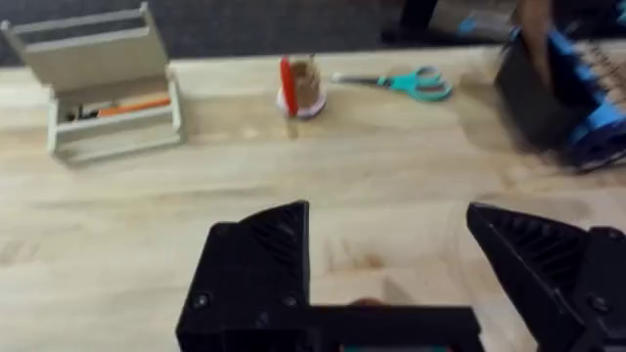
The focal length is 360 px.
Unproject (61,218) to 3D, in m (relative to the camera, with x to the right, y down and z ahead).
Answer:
(-0.348, 0.054, 0.498)

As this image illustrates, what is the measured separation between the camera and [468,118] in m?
0.599

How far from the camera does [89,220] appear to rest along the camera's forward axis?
1.632 feet

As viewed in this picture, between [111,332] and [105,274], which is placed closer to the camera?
[111,332]

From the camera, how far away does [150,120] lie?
0.547 meters

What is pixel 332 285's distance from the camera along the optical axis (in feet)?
1.523

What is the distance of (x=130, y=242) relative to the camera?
485mm

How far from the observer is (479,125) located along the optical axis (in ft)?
1.941

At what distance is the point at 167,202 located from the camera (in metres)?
0.513

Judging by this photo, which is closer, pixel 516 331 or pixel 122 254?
pixel 516 331

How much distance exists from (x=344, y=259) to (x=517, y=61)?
0.380m

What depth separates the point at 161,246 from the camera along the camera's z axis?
1.583ft

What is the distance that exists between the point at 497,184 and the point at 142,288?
52.2 centimetres

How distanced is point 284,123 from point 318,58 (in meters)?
0.161

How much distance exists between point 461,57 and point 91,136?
0.651 metres

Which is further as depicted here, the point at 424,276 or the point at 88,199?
the point at 88,199

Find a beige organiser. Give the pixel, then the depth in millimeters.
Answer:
[103,83], 555 millimeters

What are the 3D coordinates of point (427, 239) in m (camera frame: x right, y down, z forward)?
(0.164, 0.083, 0.496)
